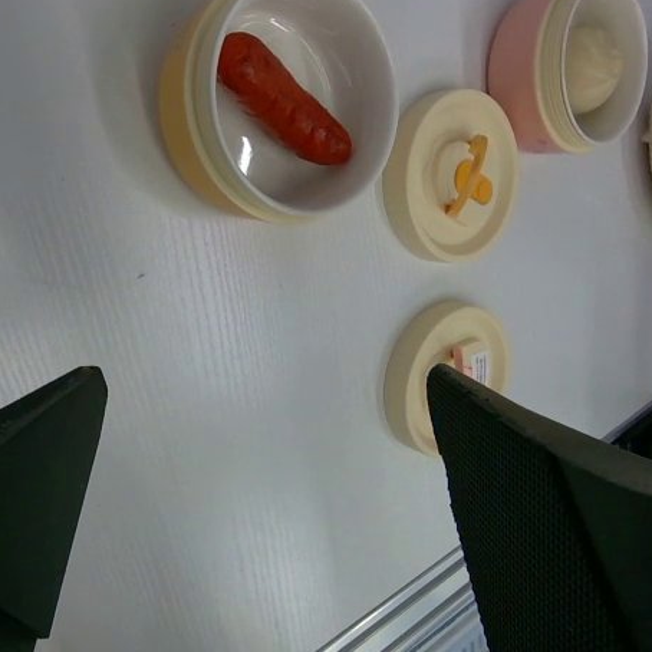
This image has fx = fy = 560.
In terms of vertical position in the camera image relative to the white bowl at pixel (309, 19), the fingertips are further down.
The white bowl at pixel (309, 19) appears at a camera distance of 11.0 inches.
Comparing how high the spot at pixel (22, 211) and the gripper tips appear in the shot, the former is higher.
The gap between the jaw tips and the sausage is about 6.2 inches.
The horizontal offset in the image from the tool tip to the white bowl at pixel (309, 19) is 0.9 inches to the right.
